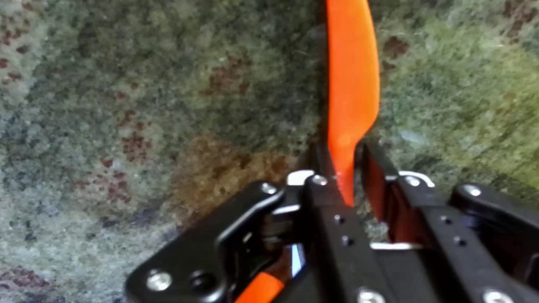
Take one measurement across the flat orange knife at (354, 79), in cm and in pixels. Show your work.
Real size ≈ 2.2 cm
Edges: (328, 80), (379, 79)
Size in pixels = √((379 − 328)² + (80 − 79)²) = 51 px
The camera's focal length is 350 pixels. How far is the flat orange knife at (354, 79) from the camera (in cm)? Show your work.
Depth = focal length × real size ÷ size in pixels = 350 × 2.2 ÷ 51 = 15.1 cm
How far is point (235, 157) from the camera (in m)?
0.17
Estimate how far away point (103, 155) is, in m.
0.16
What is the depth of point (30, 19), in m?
0.14
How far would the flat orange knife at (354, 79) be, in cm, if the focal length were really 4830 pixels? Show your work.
Depth = focal length × real size ÷ size in pixels = 4830 × 2.2 ÷ 51 = 208.4 cm
